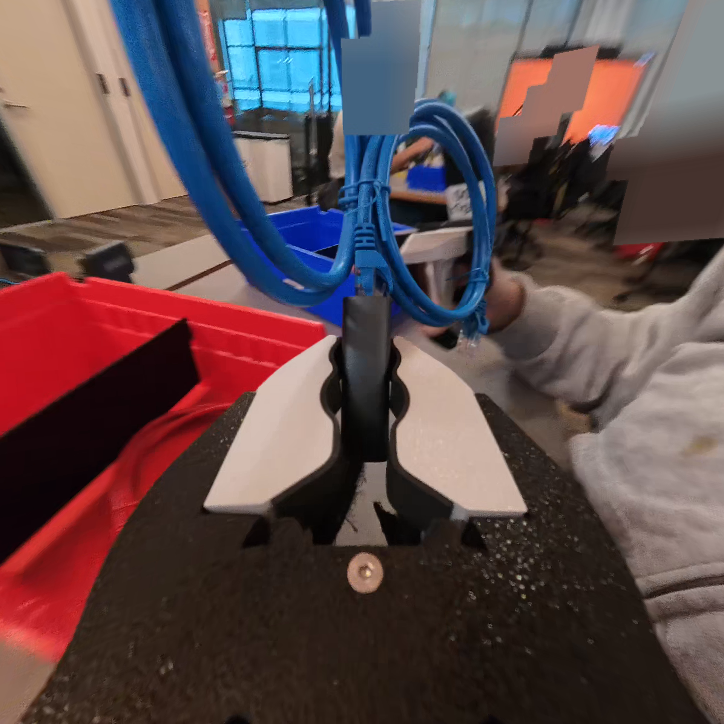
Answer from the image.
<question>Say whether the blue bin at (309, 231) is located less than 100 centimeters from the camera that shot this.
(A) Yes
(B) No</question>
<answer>(A)</answer>
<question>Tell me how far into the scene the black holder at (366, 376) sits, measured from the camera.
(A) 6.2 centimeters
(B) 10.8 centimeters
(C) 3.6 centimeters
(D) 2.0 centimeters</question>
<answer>(B)</answer>
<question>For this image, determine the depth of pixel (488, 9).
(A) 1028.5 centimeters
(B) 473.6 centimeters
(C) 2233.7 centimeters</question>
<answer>(B)</answer>
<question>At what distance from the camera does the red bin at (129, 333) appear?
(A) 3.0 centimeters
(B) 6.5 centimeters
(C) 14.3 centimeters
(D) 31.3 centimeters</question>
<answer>(D)</answer>
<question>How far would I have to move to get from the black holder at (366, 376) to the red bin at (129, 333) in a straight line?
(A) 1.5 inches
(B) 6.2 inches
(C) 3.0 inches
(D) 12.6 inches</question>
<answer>(D)</answer>
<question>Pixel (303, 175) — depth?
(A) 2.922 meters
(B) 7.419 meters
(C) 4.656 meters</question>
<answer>(C)</answer>
